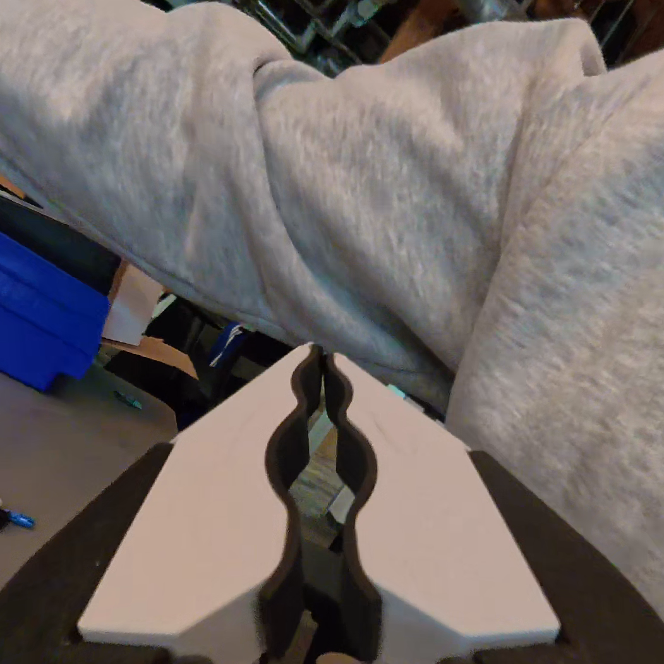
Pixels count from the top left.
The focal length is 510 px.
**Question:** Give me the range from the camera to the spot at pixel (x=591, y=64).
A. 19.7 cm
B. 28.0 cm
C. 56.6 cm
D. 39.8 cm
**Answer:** B

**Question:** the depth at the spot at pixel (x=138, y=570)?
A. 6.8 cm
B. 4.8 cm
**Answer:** A

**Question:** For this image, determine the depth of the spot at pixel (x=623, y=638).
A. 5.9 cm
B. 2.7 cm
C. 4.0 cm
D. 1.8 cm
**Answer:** A

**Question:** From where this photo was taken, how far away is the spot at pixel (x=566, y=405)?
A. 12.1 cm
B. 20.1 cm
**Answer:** B

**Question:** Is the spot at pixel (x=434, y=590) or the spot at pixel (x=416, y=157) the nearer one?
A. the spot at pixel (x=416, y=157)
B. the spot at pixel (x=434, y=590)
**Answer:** B

